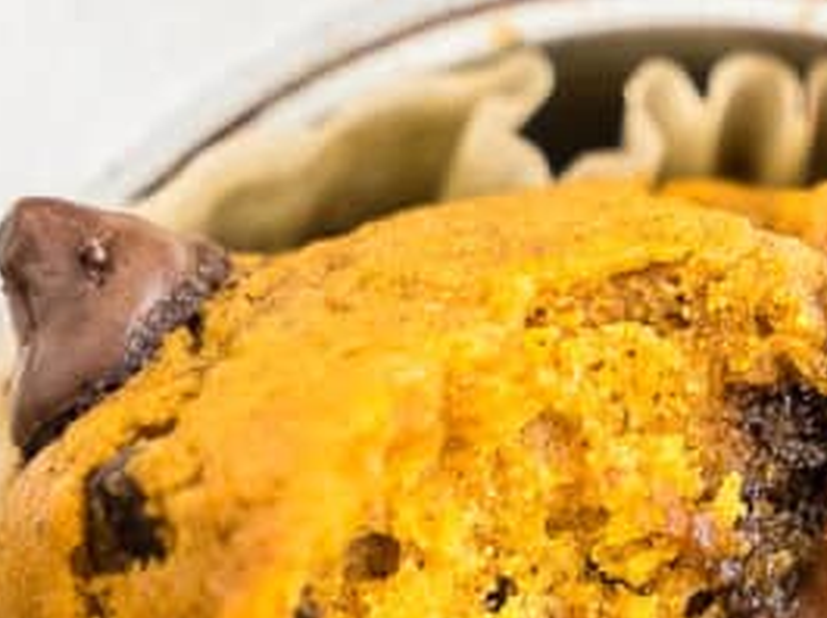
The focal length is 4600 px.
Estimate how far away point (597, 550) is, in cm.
19.5
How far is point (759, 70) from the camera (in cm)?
23.4
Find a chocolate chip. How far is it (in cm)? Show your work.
Position in the image: (92, 304)
Opposite edges: (14, 438), (154, 223)
Apparent span = sqrt((154 - 14)^2 + (438 - 223)^2) = 257 px
Actual span ≈ 1.2 cm
Depth = focal length * actual span / apparent span = 4600 * 1.2 / 257 = 21.5 cm
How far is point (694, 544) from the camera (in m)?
0.20
